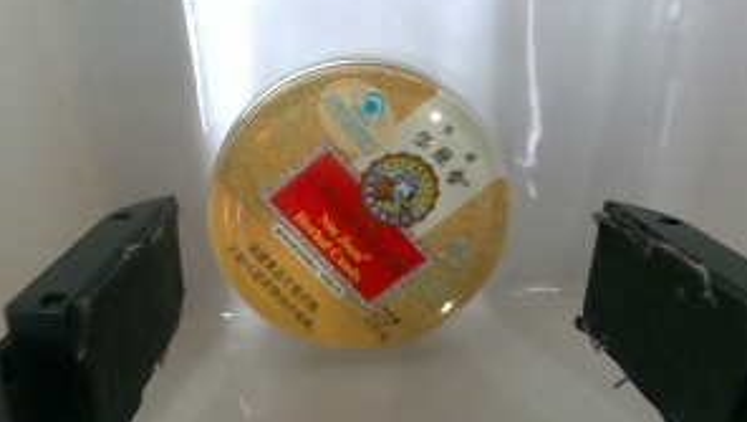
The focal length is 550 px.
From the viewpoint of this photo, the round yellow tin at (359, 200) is 12.2 cm away.
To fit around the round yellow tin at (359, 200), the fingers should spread 6.7 cm.
